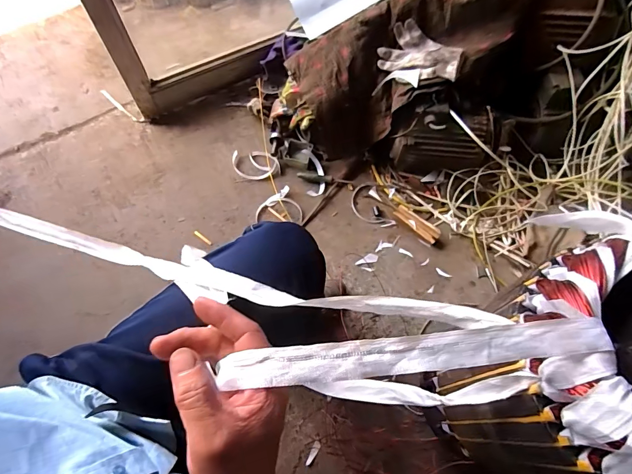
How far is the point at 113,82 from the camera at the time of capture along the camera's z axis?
1.225m

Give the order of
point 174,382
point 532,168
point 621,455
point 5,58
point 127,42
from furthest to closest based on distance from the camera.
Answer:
point 5,58 → point 532,168 → point 127,42 → point 621,455 → point 174,382

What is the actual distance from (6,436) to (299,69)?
2.990ft

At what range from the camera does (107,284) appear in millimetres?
947

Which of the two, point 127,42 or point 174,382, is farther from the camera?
point 127,42

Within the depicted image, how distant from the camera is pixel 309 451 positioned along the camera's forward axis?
0.766m

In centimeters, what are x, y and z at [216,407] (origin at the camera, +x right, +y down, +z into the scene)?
(-6.0, 10.2, 21.8)

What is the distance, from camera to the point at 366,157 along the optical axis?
1087mm

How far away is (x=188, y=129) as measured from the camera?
116.5cm

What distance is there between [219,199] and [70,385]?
68.6 cm

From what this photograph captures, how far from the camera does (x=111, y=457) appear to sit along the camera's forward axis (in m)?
0.305

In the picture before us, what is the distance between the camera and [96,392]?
406 millimetres

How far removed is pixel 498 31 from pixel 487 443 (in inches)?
34.97

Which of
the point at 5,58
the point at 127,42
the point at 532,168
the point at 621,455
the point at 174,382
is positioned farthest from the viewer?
the point at 5,58

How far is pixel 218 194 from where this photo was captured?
1046 mm

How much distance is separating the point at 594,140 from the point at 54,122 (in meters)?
1.556

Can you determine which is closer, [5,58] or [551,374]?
[551,374]

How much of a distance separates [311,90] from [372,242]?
41.2cm

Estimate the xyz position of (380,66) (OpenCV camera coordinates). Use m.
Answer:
(0.159, -0.421, 0.954)

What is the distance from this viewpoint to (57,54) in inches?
51.90

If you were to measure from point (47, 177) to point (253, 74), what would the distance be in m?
0.679

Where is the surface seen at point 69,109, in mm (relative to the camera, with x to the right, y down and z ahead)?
(-782, -403, 1200)

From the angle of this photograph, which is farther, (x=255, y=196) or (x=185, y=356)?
(x=255, y=196)
